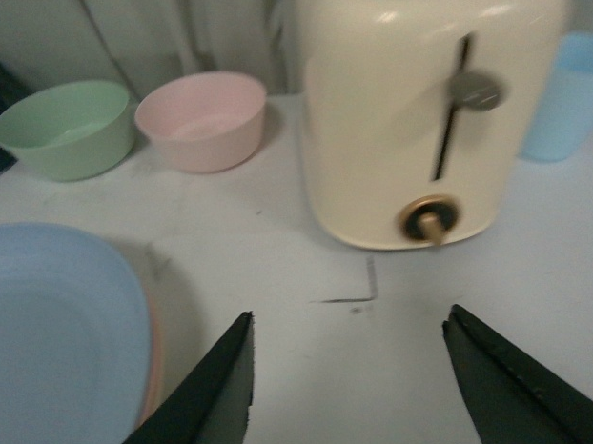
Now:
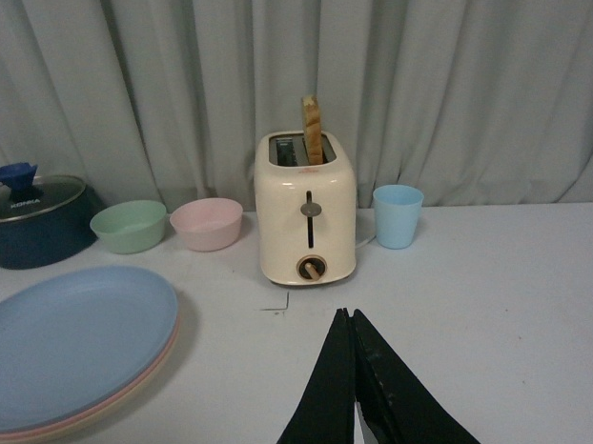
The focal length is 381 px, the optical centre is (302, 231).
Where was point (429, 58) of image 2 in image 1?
out of view
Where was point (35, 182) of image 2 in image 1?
out of view
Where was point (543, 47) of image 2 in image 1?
out of view
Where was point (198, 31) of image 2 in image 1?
out of view
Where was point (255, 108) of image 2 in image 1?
out of view
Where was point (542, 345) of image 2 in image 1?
out of view
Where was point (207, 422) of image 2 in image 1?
out of view
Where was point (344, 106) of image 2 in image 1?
out of view
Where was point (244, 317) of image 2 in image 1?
[292, 322]
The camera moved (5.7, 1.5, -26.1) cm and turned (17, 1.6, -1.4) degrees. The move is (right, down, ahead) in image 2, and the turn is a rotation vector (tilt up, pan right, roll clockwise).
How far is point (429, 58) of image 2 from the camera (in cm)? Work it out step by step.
In image 1: out of view, so can't triangulate
Estimated depth: about 55.3 cm
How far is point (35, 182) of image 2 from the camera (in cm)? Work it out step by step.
In image 1: out of view, so can't triangulate
Estimated depth: about 62.6 cm
